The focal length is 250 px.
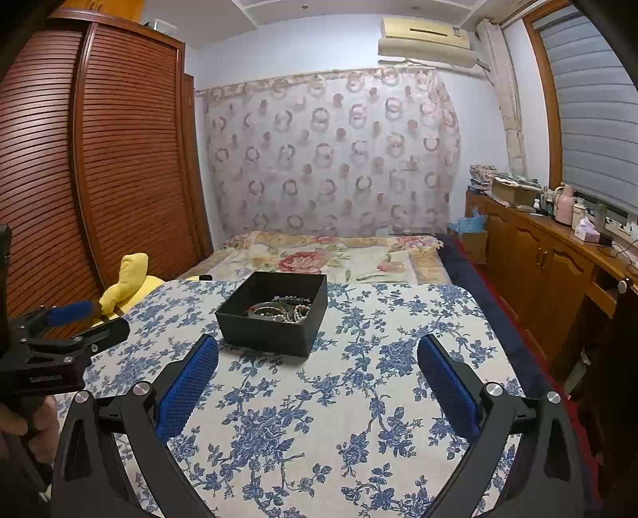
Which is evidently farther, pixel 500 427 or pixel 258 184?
pixel 258 184

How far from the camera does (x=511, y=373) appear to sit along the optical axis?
21.9 centimetres

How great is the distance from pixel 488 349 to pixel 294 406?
26.4 centimetres

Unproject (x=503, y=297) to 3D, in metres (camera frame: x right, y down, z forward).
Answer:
(1.294, 0.194, 1.344)

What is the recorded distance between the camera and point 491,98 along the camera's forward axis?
141.4 centimetres

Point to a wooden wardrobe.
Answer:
(99, 159)

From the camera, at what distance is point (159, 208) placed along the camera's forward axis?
1025 millimetres

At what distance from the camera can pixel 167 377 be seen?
2.89 inches

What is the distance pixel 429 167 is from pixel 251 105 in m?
1.676

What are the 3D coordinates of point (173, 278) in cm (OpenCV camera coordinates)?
(-77.3, 5.2, 115.7)

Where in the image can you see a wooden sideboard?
[558,259]

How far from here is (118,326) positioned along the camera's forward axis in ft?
0.439

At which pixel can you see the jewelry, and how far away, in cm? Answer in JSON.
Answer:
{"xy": [281, 311], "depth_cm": 37.2}

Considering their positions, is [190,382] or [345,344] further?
[345,344]

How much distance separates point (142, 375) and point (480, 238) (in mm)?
1993

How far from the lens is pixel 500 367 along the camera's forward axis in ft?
0.766

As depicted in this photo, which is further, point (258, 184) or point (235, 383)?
point (258, 184)

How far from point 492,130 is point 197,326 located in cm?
255.8

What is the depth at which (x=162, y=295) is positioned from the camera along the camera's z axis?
474 mm

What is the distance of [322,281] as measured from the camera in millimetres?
363
